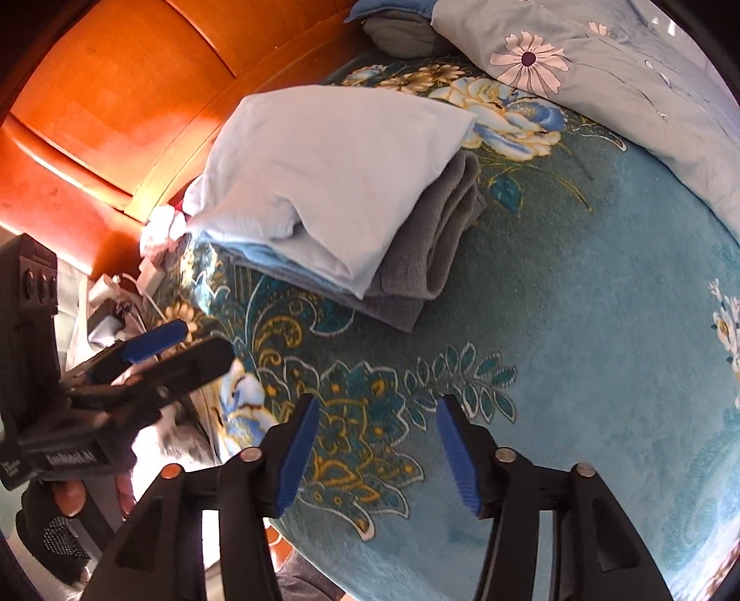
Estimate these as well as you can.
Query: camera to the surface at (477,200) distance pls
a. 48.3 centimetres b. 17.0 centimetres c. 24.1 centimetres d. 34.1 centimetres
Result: c
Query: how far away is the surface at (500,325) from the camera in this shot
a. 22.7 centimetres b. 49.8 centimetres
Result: a
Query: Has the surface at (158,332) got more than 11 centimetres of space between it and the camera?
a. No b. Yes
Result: b
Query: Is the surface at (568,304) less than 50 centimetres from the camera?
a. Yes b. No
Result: a
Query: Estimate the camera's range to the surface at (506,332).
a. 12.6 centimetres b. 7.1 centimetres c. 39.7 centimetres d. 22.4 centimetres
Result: d
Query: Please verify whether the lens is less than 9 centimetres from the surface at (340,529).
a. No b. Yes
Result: a
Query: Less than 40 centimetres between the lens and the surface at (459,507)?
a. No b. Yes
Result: b
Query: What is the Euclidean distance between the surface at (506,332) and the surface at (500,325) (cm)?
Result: 0.8 centimetres
